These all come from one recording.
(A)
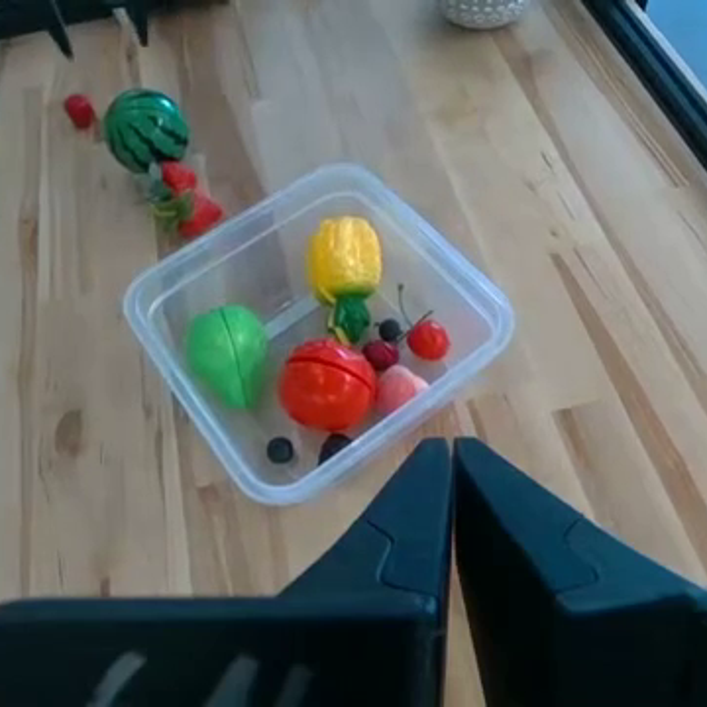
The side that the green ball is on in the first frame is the left.
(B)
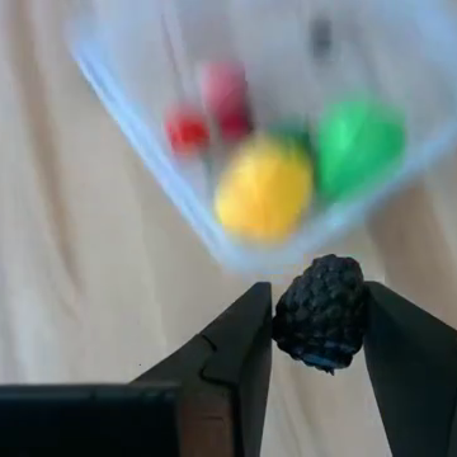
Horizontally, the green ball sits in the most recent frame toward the right.
